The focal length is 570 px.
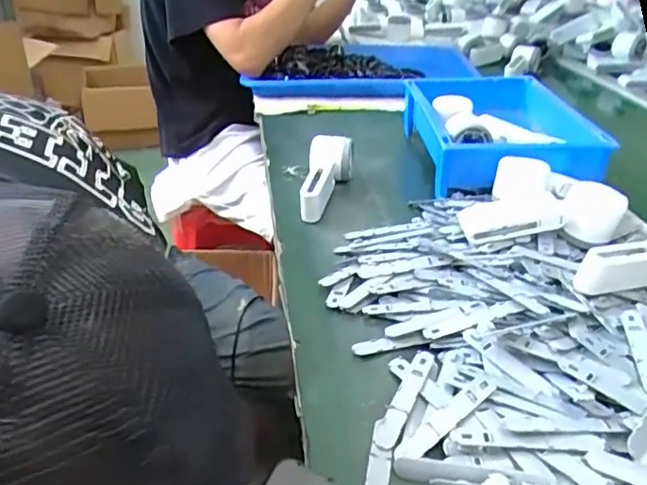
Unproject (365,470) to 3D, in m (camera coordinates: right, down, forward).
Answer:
(0.028, 0.151, 0.375)

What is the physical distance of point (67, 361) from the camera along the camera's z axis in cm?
21.8

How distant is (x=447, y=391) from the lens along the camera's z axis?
16.95 inches

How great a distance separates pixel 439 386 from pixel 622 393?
0.422ft

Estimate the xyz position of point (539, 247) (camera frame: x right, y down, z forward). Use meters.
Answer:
(0.226, 0.005, 0.591)

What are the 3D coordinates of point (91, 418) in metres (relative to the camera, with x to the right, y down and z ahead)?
(-0.090, 0.068, 0.218)

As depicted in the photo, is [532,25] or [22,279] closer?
[22,279]

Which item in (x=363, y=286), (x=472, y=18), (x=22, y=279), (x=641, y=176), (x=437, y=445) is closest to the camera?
(x=22, y=279)

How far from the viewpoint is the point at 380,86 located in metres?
1.194

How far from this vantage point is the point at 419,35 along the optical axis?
164.6 cm

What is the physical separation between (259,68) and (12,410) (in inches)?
44.47

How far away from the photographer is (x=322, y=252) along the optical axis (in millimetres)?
618

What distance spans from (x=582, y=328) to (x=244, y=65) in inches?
37.05

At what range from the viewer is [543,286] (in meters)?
0.513

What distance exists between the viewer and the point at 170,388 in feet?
0.792

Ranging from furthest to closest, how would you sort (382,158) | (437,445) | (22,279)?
(382,158) → (437,445) → (22,279)

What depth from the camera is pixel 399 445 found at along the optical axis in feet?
1.284

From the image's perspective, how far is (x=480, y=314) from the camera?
49.5 cm

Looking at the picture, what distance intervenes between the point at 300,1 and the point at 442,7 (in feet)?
2.043

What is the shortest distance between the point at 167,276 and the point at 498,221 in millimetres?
427

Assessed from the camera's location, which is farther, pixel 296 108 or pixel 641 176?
pixel 641 176

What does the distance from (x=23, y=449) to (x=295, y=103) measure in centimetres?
100.9
